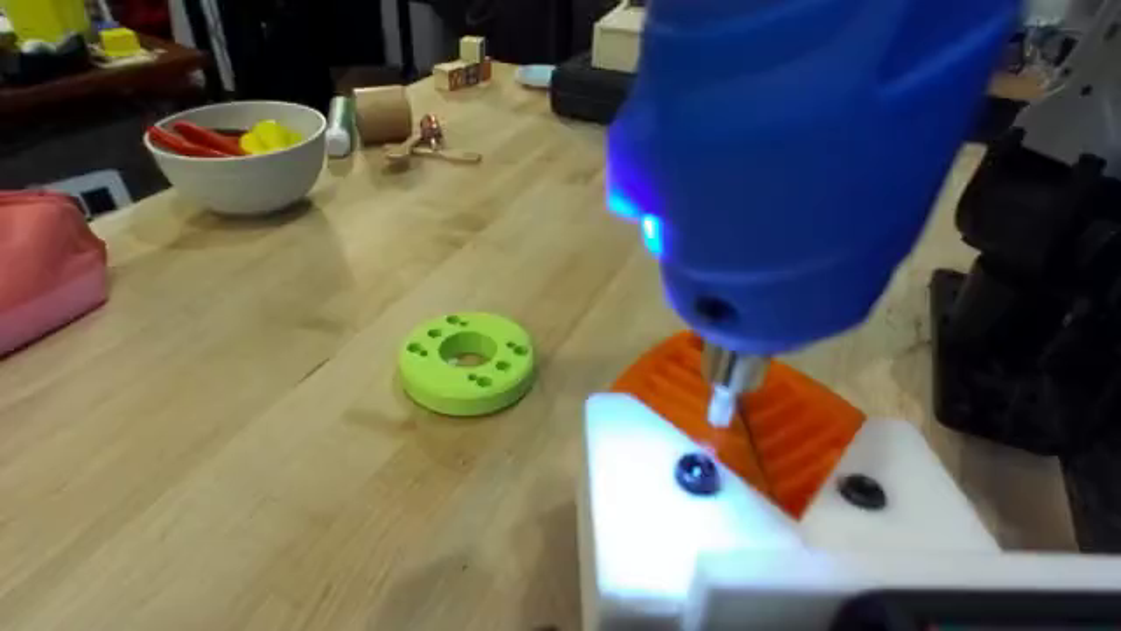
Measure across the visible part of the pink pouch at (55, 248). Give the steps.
Real size ≈ 10.0 cm
Endpoints: (55, 191), (55, 330)
Size in the image = 330 - 191 = 139 px
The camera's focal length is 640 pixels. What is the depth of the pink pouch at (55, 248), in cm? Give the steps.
Distance from the camera = focal length × real size / size in the image = 640 × 10.0 / 139 = 46.0 cm
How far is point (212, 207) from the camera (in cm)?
56.3
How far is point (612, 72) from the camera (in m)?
0.816
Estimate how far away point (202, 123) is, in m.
0.621
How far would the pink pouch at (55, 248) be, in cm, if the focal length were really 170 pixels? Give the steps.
Distance from the camera = focal length × real size / size in the image = 170 × 10.0 / 139 = 12.2 cm
